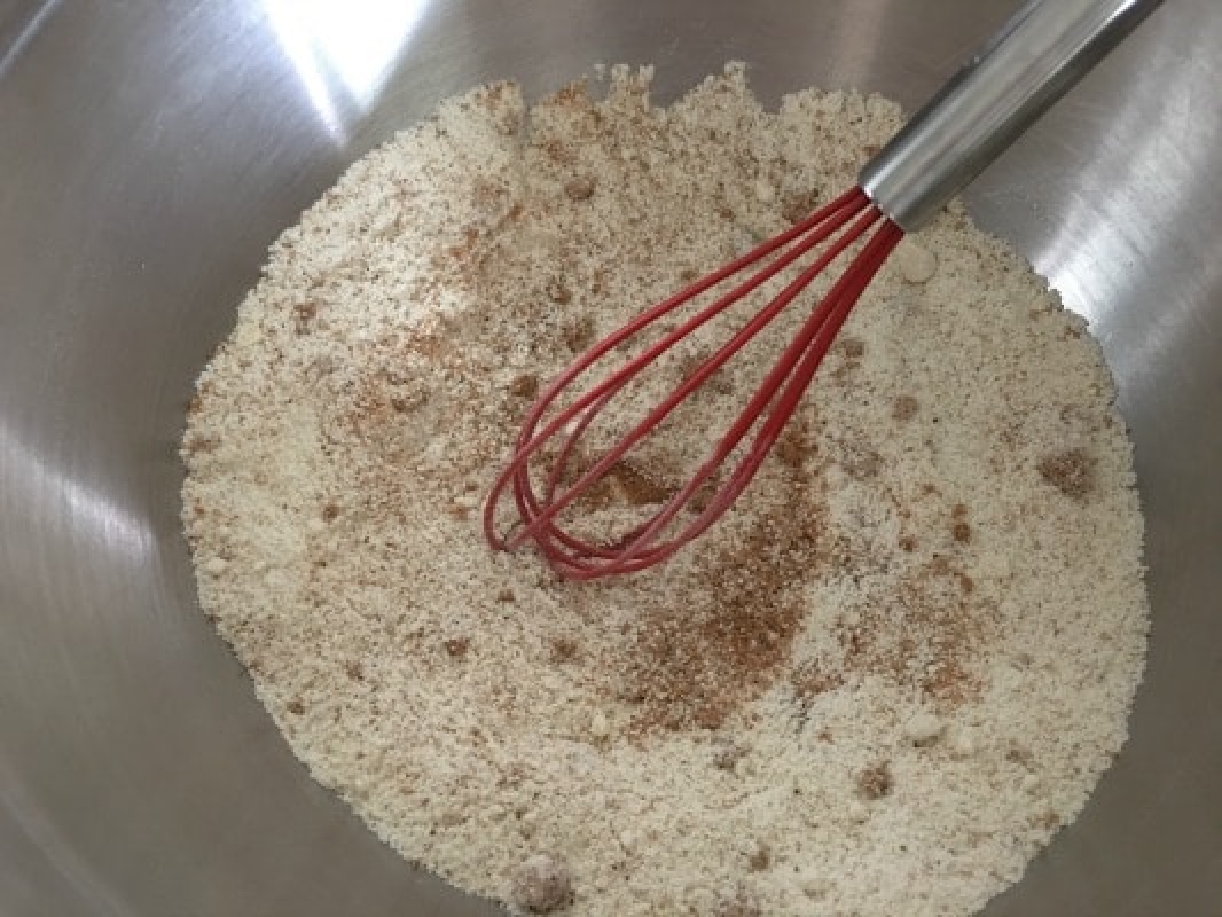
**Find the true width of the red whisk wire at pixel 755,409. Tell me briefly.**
1.8 inches wide.

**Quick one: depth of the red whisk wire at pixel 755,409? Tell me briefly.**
It's 17.0 inches away.

